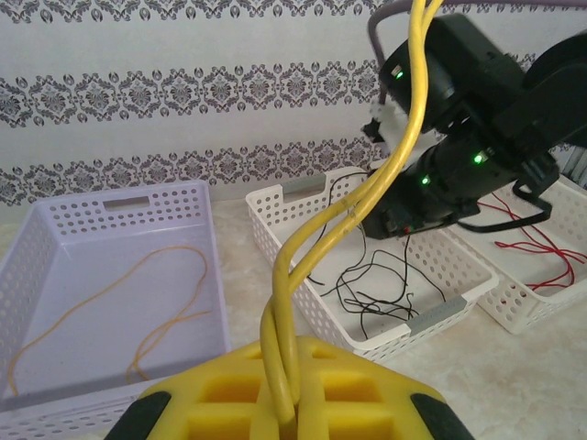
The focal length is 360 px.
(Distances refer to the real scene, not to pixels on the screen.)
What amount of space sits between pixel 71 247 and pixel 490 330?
2.013 ft

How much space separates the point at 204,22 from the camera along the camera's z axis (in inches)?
19.47

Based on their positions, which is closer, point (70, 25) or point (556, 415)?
point (556, 415)

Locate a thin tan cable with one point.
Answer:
(125,277)

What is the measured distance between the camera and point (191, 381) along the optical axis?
68mm

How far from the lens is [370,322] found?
46.1 cm

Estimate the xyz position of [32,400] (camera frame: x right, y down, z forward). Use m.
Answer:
(-0.271, 0.188, 0.379)

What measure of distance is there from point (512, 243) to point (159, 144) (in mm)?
596

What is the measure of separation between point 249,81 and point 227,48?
2.27 inches

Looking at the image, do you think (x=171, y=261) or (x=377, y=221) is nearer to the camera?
(x=377, y=221)

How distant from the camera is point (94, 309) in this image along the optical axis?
472 millimetres

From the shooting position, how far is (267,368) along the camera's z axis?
0.07 meters

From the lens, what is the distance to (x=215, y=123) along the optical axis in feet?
1.92

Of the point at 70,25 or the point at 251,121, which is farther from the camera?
the point at 251,121

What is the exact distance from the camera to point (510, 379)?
40.4 cm

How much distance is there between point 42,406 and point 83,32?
44.6cm

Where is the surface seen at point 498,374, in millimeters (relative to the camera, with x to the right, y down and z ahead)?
(242, 173, 409)

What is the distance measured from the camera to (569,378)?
1.330 ft
